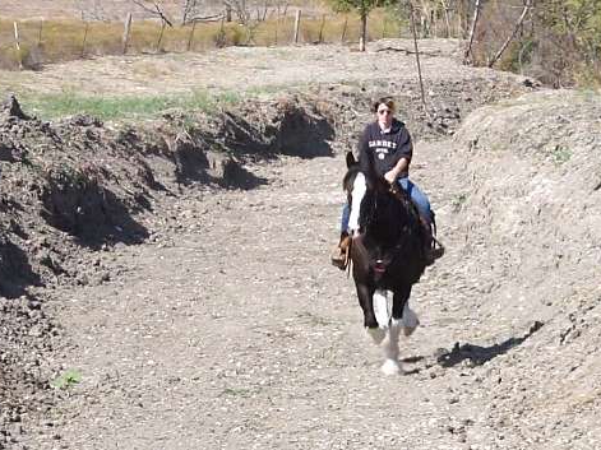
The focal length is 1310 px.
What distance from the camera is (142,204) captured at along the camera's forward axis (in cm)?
2240

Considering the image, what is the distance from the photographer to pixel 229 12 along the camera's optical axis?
69266mm

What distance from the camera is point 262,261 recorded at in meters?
19.2

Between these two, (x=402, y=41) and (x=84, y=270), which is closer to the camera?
(x=84, y=270)

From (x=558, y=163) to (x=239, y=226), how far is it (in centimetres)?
655

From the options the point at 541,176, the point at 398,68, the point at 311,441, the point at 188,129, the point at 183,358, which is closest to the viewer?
the point at 311,441

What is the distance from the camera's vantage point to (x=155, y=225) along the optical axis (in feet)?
70.9

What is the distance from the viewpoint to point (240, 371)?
1324 cm

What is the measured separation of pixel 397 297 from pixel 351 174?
1540 mm

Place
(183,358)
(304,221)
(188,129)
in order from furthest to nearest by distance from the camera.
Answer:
(188,129)
(304,221)
(183,358)

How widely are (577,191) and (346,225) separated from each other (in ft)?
14.2

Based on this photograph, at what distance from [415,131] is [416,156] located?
3218 millimetres

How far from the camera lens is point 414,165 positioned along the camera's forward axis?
2808 centimetres

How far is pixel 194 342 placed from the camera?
47.9 feet

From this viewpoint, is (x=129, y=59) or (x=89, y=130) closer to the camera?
(x=89, y=130)

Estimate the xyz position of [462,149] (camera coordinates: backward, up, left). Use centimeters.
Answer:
(-2480, 143, -307)

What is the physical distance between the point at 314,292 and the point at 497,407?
238 inches

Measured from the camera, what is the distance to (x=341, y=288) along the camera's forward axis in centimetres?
1735

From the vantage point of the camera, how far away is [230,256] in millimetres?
19581

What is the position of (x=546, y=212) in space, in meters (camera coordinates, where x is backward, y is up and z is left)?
(-16.45, 0.16, -3.09)

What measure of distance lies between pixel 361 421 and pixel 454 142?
51.7ft

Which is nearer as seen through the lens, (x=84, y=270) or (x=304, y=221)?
(x=84, y=270)

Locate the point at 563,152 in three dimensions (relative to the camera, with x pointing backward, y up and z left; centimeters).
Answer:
(-1782, 99, -357)
